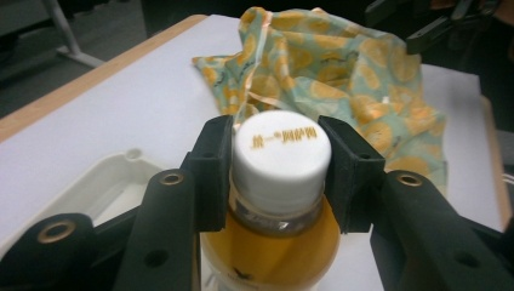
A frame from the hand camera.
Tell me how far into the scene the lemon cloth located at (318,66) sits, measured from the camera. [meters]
0.334 meters
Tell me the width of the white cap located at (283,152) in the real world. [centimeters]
3.2 centimeters
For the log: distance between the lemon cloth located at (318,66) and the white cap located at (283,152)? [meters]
0.274 meters
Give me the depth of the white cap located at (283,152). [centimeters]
9.0 centimeters
